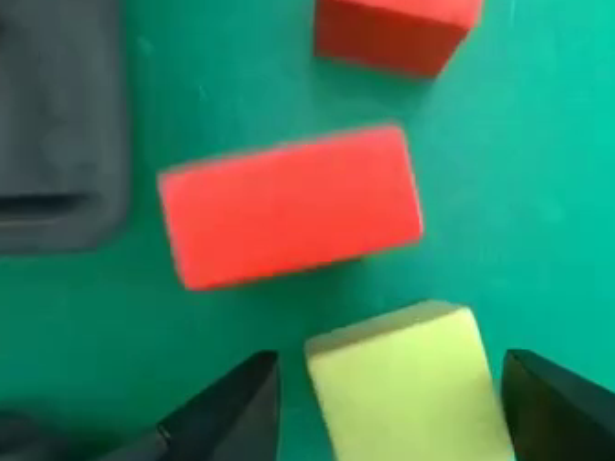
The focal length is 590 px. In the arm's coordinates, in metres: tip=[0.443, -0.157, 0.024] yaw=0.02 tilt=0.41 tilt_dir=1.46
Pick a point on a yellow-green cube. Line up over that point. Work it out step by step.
Yellow-green cube: pixel (407, 405)
Going straight down, the gripper lands at: (394, 374)
Error right in the picture ≈ 0.000 m
Error up in the picture ≈ -0.004 m
Picture right, in the arm's axes = (cos(yaw), sin(yaw)) = (cos(0.02), sin(0.02)) = (1.000, 0.020)
Picture up, in the arm's axes = (-sin(yaw), cos(yaw)) = (-0.020, 1.000)
Move = error right × picture right + error up × picture up = 0.000 × (1.000, 0.020) + (-0.004) × (-0.020, 1.000) = (0.000, -0.004) m
New position = tip + move = (0.443, -0.157) + (0.000, -0.004) = (0.443, -0.161) m
Distance to move = √(0.000² + (-0.004)²) = 0.004 m
Lined up before moving (within 0.02 m)? 0.004 < 0.02, so yes
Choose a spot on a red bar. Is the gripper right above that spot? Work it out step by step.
Red bar: pixel (291, 205)
Going straight down, the gripper lands at: (394, 374)
Error right in the picture ≈ -0.019 m
Error up in the picture ≈ 0.024 m
Picture right, in the arm's axes = (cos(yaw), sin(yaw)) = (cos(0.02), sin(0.02)) = (1.000, 0.020)
Picture up, in the arm's axes = (-sin(yaw), cos(yaw)) = (-0.020, 1.000)
Move = error right × picture right + error up × picture up = -0.019 × (1.000, 0.020) + 0.024 × (-0.020, 1.000) = (-0.019, 0.024) m
New position = tip + move = (0.443, -0.157) + (-0.019, 0.024) = (0.424, -0.133) m
Distance to move = √((-0.019)² + 0.024²) = 0.031 m
Lined up (within 0.02 m)? 0.031 ≥ 0.02, so no
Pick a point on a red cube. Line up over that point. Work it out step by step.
Red cube: pixel (399, 6)
Going straight down, the gripper lands at: (394, 374)
Error right in the picture ≈ -0.001 m
Error up in the picture ≈ 0.063 m
Picture right, in the arm's axes = (cos(yaw), sin(yaw)) = (cos(0.02), sin(0.02)) = (1.000, 0.020)
Picture up, in the arm's axes = (-sin(yaw), cos(yaw)) = (-0.020, 1.000)
Move = error right × picture right + error up × picture up = -0.001 × (1.000, 0.020) + 0.063 × (-0.020, 1.000) = (-0.002, 0.063) m
New position = tip + move = (0.443, -0.157) + (-0.002, 0.063) = (0.441, -0.094) m
Distance to move = √((-0.002)² + 0.063²) = 0.063 m
Lined up before moving (within 0.02 m)? 0.063 ≥ 0.02, so no
